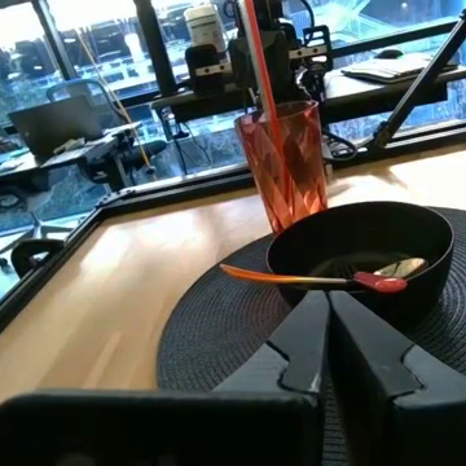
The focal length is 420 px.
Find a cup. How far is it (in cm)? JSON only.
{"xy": [289, 174], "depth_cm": 43.7}
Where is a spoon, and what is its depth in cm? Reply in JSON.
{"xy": [386, 280], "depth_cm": 29.8}
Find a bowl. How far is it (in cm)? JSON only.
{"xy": [352, 238], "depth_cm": 44.1}
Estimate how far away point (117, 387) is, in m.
0.343
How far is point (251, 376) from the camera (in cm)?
6.3
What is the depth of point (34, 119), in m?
2.231
